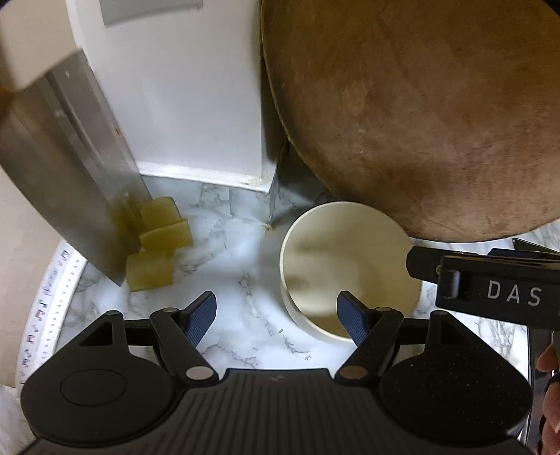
In this picture, how far from the camera is the surface at (345, 381)?
0.055 metres

Where in the image do you see a steel panel, and how far from the camera (in meters)? Answer 'null' if you can't see it.
(59, 168), 0.127 metres

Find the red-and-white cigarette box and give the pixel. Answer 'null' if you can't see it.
null

